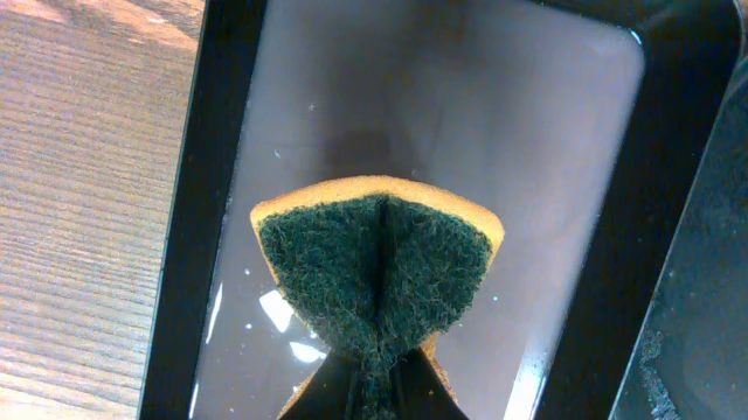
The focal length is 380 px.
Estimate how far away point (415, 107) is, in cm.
17.2
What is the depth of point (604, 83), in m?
0.175
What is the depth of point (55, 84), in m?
0.164
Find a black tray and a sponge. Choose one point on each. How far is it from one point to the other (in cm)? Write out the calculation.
Black tray: pixel (686, 29), depth ~ 15.2 cm
Sponge: pixel (380, 245), depth ~ 8.8 cm
Difference in the image plane ~ 14.9 cm
Depth difference = 15.2 - 8.8 = 6.4 cm
Distance = sqrt(difference in the image plane**2 + depth difference**2) = sqrt(14.9**2 + 6.4**2) = 16.2 cm
